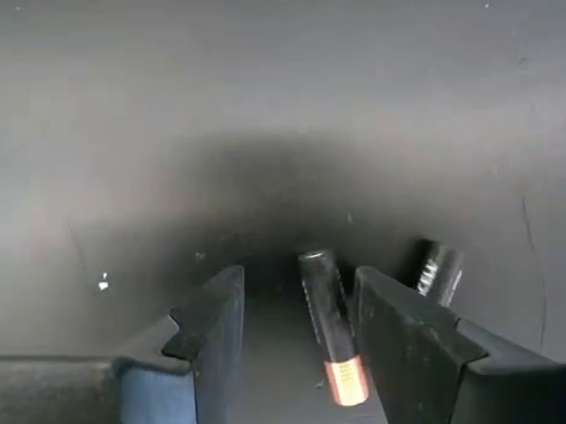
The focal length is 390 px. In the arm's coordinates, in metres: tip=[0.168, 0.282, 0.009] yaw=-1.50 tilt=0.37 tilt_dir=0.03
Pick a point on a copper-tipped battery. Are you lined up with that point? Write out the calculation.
Copper-tipped battery: pixel (326, 326)
Spot straight below the gripper: (299, 287)
Offset right in the image ~ 0.006 m
Offset up in the image ~ -0.010 m
Image right, in the arm's axes = (cos(yaw), sin(yaw)) = (cos(-1.50), sin(-1.50)) = (0.071, -0.997)
Image up, in the arm's axes = (-sin(yaw), cos(yaw)) = (0.997, 0.071)
Move = offset right * image right + offset up * image up = 0.006 * (0.071, -0.997) + (-0.010) * (0.997, 0.071) = (-0.010, -0.007) m
New position = tip + move = (0.168, 0.282) + (-0.010, -0.007) = (0.158, 0.275) m
Length of the move = sqrt((-0.010)**2 + (-0.007)**2) = 0.012 m
Lined up (within 0.02 m)? 0.012 < 0.02, so yes
